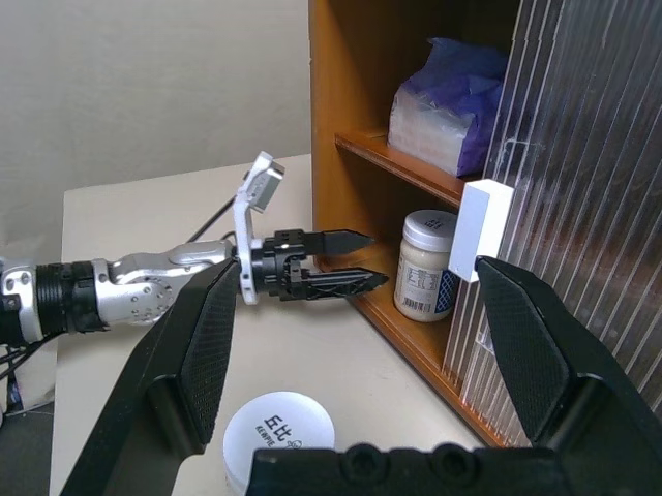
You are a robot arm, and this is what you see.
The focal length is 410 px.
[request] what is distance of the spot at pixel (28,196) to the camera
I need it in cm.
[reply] 86.4
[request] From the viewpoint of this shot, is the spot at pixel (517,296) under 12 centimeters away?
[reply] yep
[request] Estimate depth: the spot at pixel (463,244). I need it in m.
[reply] 0.211
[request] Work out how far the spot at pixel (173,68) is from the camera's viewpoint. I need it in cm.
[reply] 84.5
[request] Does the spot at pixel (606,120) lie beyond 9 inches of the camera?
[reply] nope
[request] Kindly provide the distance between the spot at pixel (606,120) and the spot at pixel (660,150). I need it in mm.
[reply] 22
